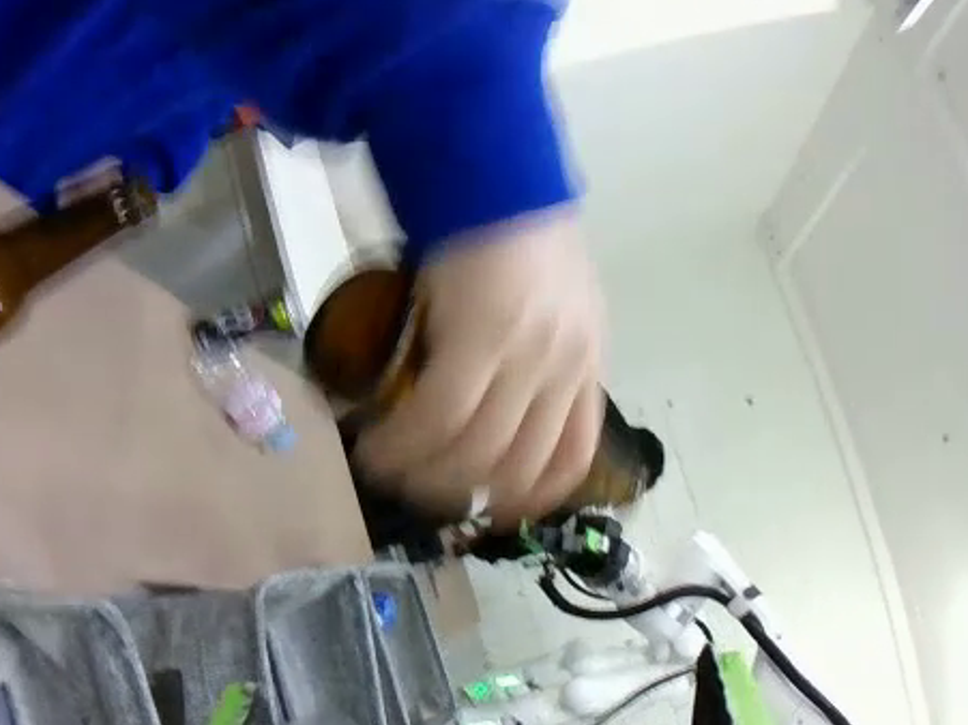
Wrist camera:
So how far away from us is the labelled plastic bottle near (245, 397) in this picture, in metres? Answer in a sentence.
The z-distance from the camera to the labelled plastic bottle near (245, 397) is 0.799 metres.
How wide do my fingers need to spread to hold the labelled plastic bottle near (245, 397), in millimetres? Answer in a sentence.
The labelled plastic bottle near (245, 397) is approximately 55 millimetres in width.
